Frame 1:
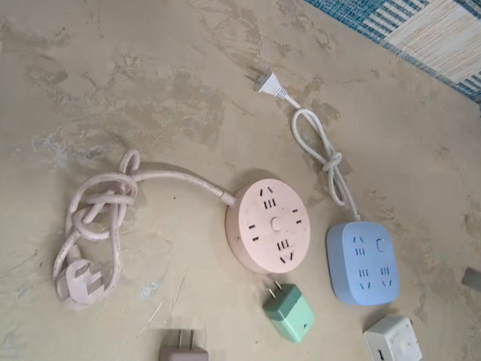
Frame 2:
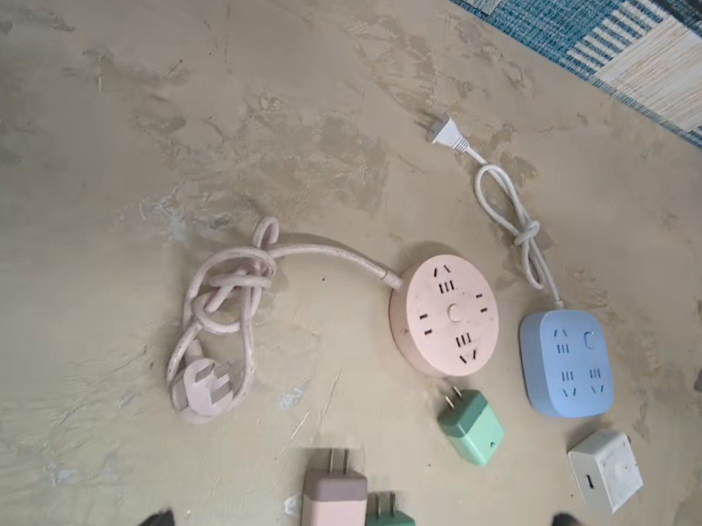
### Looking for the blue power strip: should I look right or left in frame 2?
right

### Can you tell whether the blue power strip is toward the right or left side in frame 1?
right

